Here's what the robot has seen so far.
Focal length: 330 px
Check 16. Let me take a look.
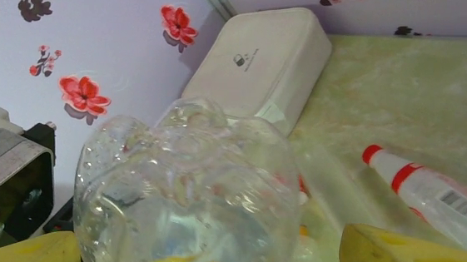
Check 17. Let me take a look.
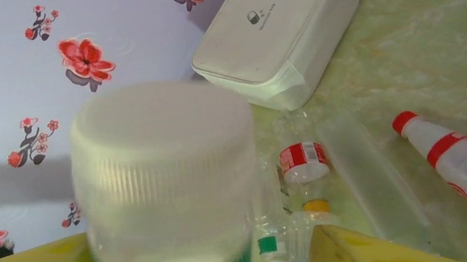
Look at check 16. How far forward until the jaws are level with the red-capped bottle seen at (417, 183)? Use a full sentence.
Moving straight along its axis, the tool tip reaches the level of the red-capped bottle seen at (417, 183) after 24.2 cm.
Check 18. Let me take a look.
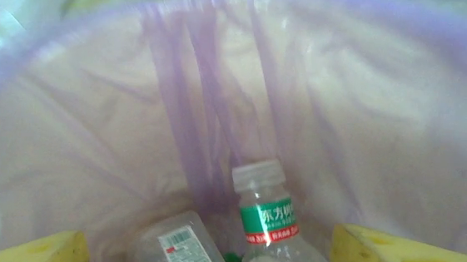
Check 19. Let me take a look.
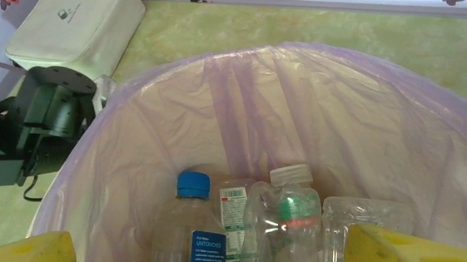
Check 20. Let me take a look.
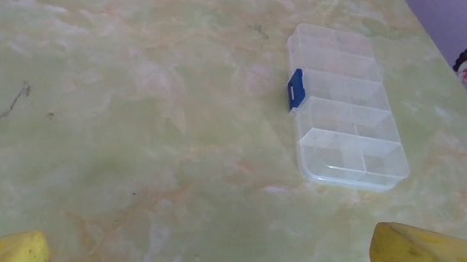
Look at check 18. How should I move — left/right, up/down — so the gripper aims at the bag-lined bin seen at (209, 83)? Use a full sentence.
Aligning the claw with the bag-lined bin seen at (209, 83) in the tool frame takes 0.2 cm to the right and 1.3 cm up.
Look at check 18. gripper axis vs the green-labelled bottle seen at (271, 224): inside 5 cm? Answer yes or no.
No
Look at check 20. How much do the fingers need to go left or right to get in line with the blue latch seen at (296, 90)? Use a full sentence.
Taken left-right from the claw, the blue latch seen at (296, 90) is located 6.4 cm to the right.
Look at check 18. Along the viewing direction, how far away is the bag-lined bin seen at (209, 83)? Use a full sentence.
Along the camera's viewing axis, the bag-lined bin seen at (209, 83) is 18.2 cm out.
